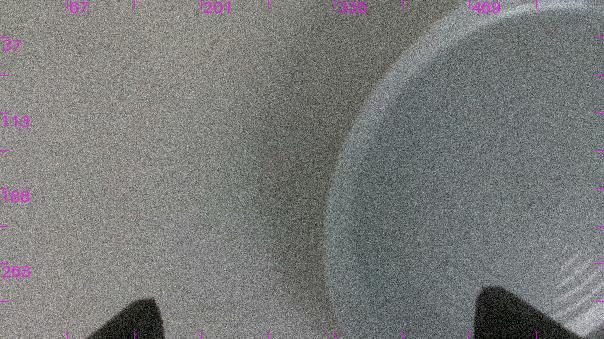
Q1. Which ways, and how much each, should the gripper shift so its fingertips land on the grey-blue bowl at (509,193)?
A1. 75 millimeters to the right / 4 millimeters up / 87 millimeters forward

